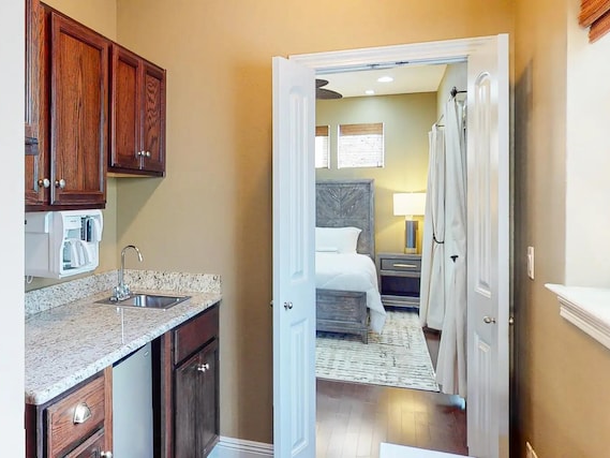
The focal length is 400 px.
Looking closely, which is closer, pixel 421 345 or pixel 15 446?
pixel 15 446

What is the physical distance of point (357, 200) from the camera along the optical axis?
5886 mm

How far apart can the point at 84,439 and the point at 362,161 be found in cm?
523

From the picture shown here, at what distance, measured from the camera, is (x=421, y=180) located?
5.75 meters

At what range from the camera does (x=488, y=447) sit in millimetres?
1900

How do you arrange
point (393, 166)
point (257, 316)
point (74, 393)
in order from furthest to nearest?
1. point (393, 166)
2. point (257, 316)
3. point (74, 393)

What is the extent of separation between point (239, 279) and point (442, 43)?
165 centimetres

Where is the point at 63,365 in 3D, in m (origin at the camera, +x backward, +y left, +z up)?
(-1.32, 0.78, -0.44)

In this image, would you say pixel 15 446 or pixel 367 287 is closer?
pixel 15 446

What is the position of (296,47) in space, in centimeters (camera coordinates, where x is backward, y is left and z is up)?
(-221, 5, 99)

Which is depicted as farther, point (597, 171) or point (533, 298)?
point (533, 298)

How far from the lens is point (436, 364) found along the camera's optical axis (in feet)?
10.9

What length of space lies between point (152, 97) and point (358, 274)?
263cm

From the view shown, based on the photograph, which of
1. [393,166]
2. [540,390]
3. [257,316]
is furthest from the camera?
[393,166]

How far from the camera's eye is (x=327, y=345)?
4060 millimetres

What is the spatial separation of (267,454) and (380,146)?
15.2ft

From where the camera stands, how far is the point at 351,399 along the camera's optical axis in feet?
9.70

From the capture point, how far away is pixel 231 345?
7.66 feet

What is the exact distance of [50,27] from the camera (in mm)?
1609

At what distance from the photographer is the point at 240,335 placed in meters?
2.32

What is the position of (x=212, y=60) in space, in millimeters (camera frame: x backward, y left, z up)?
(-2327, 531, 971)

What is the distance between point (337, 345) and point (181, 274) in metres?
2.16

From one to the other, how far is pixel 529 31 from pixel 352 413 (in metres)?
2.46
